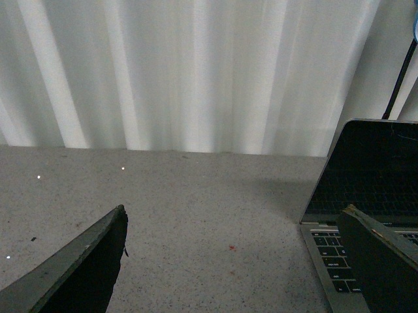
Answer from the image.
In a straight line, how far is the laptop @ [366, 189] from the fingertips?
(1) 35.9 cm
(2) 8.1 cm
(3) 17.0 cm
1
